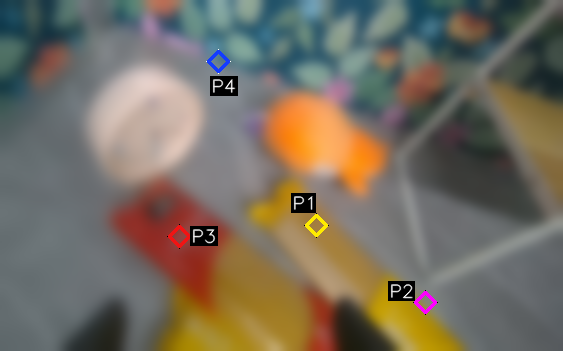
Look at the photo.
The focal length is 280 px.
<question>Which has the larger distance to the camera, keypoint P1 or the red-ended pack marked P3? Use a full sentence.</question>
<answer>For keypoint P1 versus the red-ended pack marked P3, the deeper object is keypoint P1.</answer>
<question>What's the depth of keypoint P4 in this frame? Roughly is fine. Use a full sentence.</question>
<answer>The depth of keypoint P4 is 52 centimetres.</answer>
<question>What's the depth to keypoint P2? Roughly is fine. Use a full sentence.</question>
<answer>Seen from the camera, keypoint P2 lies at a depth of 39 centimetres.</answer>
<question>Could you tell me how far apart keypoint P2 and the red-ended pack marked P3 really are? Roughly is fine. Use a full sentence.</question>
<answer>The vector from keypoint P2 to the red-ended pack marked P3 has a length of 31 centimetres.</answer>
